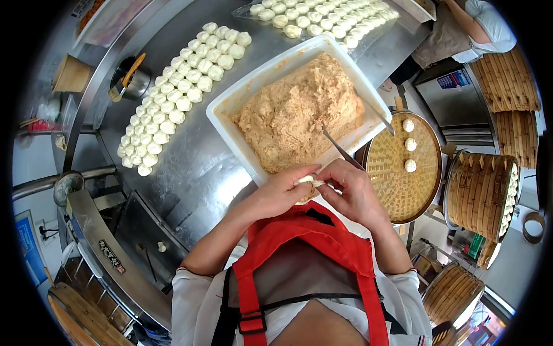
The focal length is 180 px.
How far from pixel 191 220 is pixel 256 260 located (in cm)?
35.5

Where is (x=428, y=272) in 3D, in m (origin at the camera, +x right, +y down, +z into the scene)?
(1.391, 0.922, 1.035)

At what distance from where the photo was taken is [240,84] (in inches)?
13.65

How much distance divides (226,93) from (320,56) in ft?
0.81

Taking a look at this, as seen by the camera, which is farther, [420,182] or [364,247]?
[420,182]

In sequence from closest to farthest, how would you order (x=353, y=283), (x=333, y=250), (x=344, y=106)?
(x=353, y=283)
(x=333, y=250)
(x=344, y=106)

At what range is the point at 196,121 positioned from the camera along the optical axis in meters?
0.47

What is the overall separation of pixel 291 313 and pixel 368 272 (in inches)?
5.05

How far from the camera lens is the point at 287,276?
0.721 ft

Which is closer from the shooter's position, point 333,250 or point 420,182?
point 333,250

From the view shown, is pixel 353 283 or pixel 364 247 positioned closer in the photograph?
pixel 353 283

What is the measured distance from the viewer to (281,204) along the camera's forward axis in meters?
0.26

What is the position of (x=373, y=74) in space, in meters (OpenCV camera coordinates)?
(0.295, -0.324, 0.444)

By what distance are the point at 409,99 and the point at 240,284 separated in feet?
5.89

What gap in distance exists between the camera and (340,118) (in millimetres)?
384

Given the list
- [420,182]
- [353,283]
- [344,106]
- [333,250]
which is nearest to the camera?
[353,283]

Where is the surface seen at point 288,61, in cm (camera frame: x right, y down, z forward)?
(1.6, -26.9, 35.6)

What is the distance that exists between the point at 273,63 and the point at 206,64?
22.7 centimetres

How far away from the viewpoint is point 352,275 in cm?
21.5

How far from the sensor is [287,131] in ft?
1.20

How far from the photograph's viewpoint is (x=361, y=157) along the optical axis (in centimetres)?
62.3

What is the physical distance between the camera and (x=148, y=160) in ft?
1.45

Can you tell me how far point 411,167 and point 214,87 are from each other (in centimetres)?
80.0
